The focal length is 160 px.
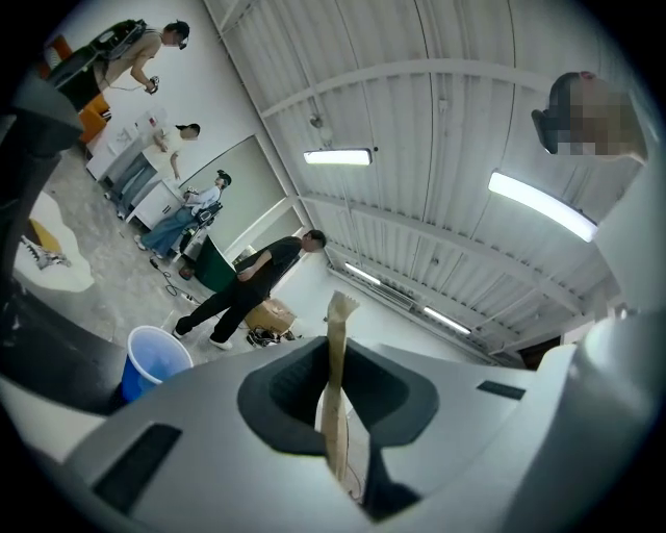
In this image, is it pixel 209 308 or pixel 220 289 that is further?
pixel 220 289

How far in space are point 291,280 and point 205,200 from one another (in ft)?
10.55

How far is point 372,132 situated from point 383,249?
87.90 inches

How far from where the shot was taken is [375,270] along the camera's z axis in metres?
3.79

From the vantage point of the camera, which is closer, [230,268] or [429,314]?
[230,268]

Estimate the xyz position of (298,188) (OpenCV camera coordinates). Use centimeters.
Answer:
(-74.0, -163.8, 321.2)

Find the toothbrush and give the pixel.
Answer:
(335, 391)

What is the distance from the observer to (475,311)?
2548 millimetres

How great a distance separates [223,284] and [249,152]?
2.48 meters

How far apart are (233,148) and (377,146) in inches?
95.67

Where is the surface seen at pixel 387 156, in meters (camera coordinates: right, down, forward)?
(0.688, -1.324, 1.665)

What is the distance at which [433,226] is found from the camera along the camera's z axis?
6.444ft

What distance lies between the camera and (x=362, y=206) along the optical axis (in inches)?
102.72

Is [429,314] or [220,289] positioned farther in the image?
[429,314]

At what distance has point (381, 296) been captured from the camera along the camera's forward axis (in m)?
4.39

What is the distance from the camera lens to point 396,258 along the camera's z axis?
10.474 feet

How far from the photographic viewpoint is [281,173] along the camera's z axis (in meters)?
2.99

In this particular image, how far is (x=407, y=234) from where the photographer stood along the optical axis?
2.48m
